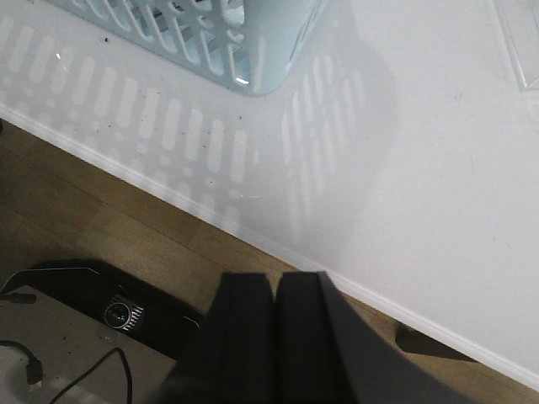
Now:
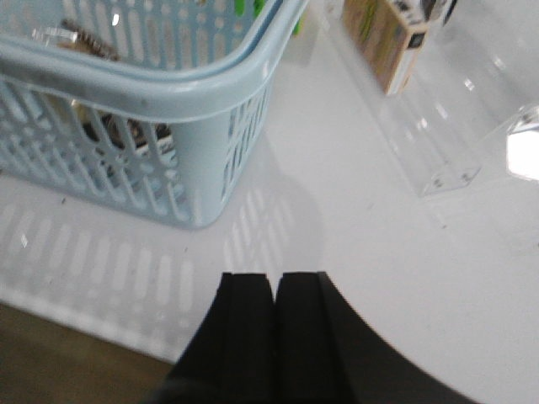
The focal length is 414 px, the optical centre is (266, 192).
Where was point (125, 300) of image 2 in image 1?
[174, 162]
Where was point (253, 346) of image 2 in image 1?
on the gripper
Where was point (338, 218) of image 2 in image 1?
[416, 103]
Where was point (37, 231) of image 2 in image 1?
[81, 72]
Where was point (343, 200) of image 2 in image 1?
[427, 82]
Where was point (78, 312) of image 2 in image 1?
[126, 168]
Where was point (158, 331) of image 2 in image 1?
[206, 200]
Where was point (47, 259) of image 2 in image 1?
[93, 106]
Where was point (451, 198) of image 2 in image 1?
out of view
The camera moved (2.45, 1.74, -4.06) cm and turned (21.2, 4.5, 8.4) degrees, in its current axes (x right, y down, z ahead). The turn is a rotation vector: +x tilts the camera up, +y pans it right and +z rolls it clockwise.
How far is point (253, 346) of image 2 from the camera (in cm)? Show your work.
In image 1: it moves with the camera, so can't triangulate
Estimated depth ~ 8.2 cm
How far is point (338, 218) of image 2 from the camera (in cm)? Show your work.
In image 1: (416, 103)
Lens distortion: small
Without the rotation = (416, 103) rotated by (-21.2, -4.5, -8.4) degrees = (375, 240)
Disparity in x = 375 - 338 = 37 px
Pixels from centre = 375 - 266 = 109 px
Depth = (focal length * move right - pixels from centre * move ahead) / disparity = (414 * 2.45 - 109 * (-4.06)) / 37 = (1014.3 - (-442.54)) / 37 = 1456.84 / 37 = 39.4 cm
